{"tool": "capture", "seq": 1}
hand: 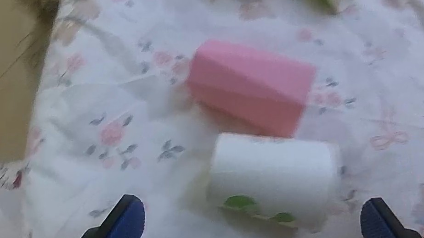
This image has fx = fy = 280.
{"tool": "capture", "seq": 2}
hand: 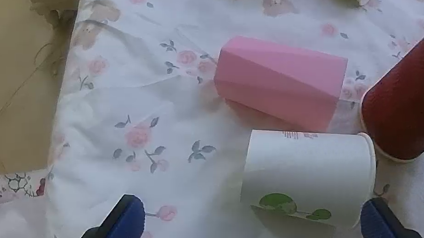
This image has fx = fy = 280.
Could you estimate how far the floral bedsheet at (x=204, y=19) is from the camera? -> 28.0 cm.
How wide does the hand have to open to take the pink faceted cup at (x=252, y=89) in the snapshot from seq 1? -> 6.0 cm.
